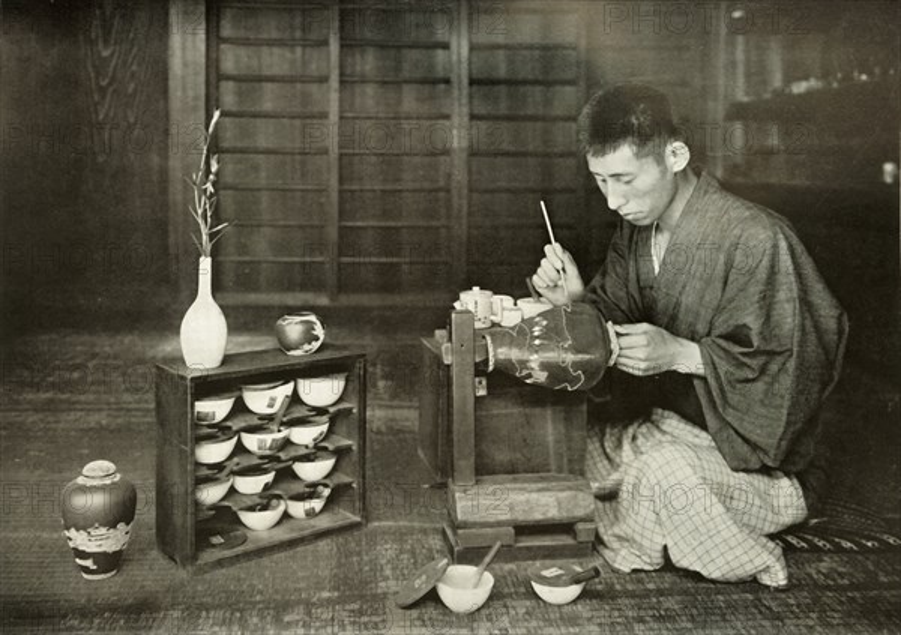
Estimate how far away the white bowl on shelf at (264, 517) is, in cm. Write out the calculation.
Opposite edges: (240, 522), (286, 504)
Real size ≈ 17.8 cm
Size in pixels = √((286 − 240)² + (522 − 504)²) = 49 px
Focal length ≈ 900 px
Depth = focal length × real size / size in pixels = 900 × 17.8 / 49 = 326.9 cm
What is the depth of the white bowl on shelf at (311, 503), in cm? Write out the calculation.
Opposite edges: (285, 497), (329, 497)
Real size ≈ 16.5 cm
Size in pixels = 329 − 285 = 44 px
Depth = focal length × real size / size in pixels = 900 × 16.5 / 44 = 337.5 cm
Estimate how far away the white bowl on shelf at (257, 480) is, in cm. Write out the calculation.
Opposite edges: (232, 475), (275, 475)
Real size ≈ 15.7 cm
Size in pixels = 275 − 232 = 43 px
Depth = focal length × real size / size in pixels = 900 × 15.7 / 43 = 328.6 cm
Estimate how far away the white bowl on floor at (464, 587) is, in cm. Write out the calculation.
Opposite edges: (435, 586), (494, 586)
Real size ≈ 17.9 cm
Size in pixels = 494 − 435 = 59 px
Depth = focal length × real size / size in pixels = 900 × 17.9 / 59 = 273.1 cm
